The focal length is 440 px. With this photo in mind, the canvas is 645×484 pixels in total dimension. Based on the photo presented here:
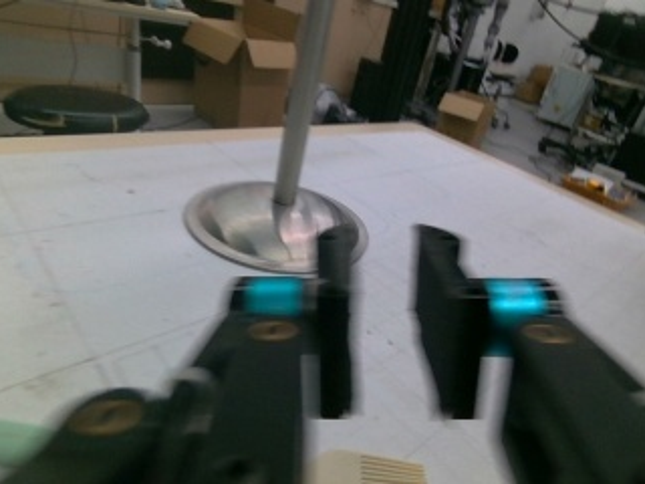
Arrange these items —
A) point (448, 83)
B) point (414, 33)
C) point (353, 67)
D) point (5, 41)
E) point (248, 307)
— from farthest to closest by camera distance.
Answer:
point (448, 83) > point (353, 67) > point (5, 41) > point (414, 33) > point (248, 307)

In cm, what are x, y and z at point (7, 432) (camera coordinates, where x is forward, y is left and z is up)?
(17.9, 12.5, -7.6)

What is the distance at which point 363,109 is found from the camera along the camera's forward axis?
3.307 metres

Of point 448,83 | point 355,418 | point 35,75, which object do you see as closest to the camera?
point 355,418

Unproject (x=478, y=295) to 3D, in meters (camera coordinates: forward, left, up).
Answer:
(0.078, -0.028, -0.010)

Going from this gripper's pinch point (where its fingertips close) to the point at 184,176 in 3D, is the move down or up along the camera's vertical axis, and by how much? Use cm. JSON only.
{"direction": "up", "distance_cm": 6.8}

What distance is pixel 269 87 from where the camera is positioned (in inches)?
90.36

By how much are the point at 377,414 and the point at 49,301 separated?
0.611ft

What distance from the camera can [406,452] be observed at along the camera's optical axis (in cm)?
20.2

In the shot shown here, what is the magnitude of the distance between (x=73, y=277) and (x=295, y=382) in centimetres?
25.0

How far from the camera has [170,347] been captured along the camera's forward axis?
0.231m

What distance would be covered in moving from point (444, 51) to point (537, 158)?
3.821 feet

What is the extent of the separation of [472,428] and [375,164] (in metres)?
0.376

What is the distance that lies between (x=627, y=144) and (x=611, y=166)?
0.590 ft

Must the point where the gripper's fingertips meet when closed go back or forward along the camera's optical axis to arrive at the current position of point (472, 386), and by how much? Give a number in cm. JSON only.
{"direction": "back", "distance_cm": 2.9}

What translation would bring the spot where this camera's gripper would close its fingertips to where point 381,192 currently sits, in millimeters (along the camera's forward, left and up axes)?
(356, -49, 61)

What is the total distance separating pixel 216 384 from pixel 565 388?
4.8cm

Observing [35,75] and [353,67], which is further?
[353,67]

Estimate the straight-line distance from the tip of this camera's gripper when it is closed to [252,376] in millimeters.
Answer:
59

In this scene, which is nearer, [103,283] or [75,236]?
[103,283]

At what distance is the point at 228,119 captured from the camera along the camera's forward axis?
2362 millimetres

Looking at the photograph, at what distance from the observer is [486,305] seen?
7.7 cm

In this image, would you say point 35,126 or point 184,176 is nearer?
point 184,176

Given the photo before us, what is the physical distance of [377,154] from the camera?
58.1cm

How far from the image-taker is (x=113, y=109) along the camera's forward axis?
1.125m

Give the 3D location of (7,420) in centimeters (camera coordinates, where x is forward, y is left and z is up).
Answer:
(18.3, 12.8, -7.3)

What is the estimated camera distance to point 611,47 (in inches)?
127.17
